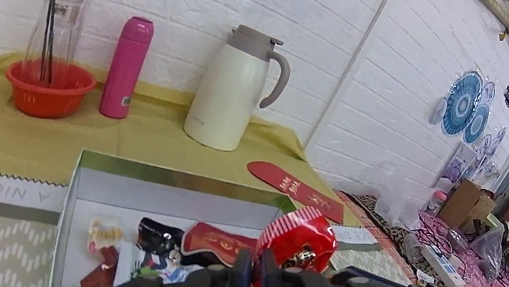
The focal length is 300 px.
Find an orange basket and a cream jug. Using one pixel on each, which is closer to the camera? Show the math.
Orange basket: at (51, 92), depth ≈ 36.9 cm
Cream jug: at (233, 88), depth ≈ 58.5 cm
Depths: 36.9 < 58.5
Answer: orange basket
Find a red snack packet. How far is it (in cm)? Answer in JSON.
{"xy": [297, 243], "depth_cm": 16.1}
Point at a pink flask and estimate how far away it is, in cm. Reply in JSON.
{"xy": [126, 67], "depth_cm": 49.6}
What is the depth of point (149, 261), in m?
0.234
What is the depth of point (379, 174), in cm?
110.6
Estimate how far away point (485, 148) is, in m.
1.432
